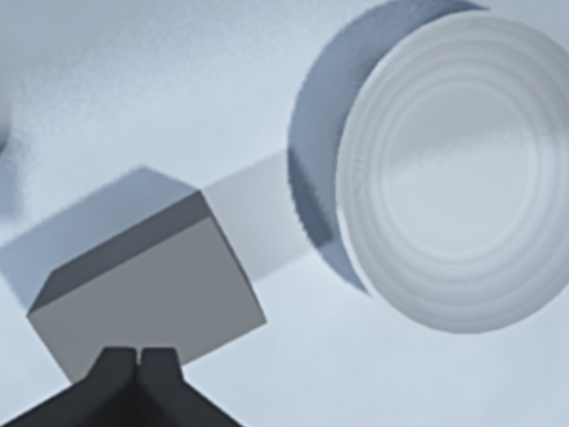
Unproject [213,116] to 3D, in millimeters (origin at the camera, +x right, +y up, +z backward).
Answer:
(-31, 42, -260)

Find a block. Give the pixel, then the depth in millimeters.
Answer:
(148, 293), 213 millimeters

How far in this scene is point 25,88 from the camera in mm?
241

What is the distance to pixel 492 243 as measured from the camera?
0.295 metres

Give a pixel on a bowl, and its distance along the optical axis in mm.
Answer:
(475, 175), 287 mm

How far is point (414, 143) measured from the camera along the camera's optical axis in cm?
27.7

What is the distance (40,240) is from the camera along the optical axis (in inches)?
10.07

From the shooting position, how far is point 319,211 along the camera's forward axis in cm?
27.9

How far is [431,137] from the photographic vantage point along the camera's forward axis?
0.912ft

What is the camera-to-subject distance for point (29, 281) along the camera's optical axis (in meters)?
0.259

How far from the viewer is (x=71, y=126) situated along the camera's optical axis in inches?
9.78

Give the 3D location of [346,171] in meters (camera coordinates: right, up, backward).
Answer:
(0.025, 0.017, -0.247)
